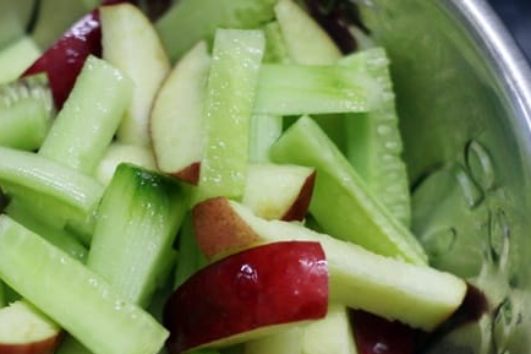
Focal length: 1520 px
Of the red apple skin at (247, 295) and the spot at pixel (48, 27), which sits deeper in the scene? I'd go with the spot at pixel (48, 27).
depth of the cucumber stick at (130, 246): 13.8 inches.
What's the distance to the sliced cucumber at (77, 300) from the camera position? Maybe 13.3 inches.
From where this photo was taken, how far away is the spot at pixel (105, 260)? About 13.8 inches.
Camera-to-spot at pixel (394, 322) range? 14.6 inches.
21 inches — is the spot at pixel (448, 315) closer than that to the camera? Yes.
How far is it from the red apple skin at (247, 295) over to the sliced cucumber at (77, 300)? Straight line: 1.5 inches.
